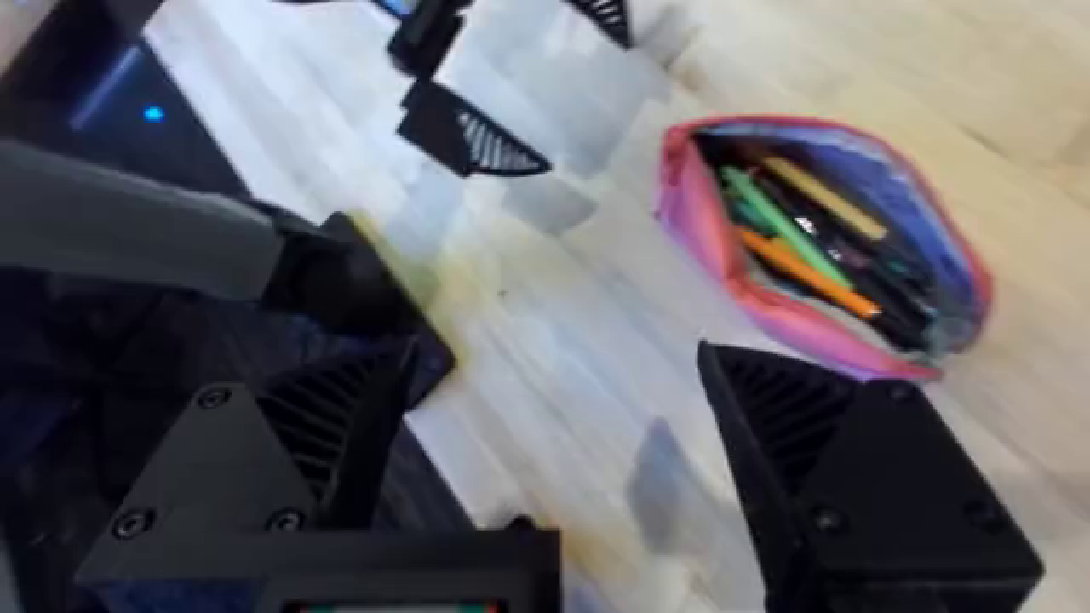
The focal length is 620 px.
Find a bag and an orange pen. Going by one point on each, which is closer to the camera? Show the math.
Bag: at (849, 159), depth ≈ 35.1 cm
Orange pen: at (774, 252), depth ≈ 39.9 cm
Comparison: 35.1 < 39.9
Closer: bag
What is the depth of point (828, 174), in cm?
39.0
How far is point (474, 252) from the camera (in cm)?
53.6
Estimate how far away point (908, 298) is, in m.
0.36
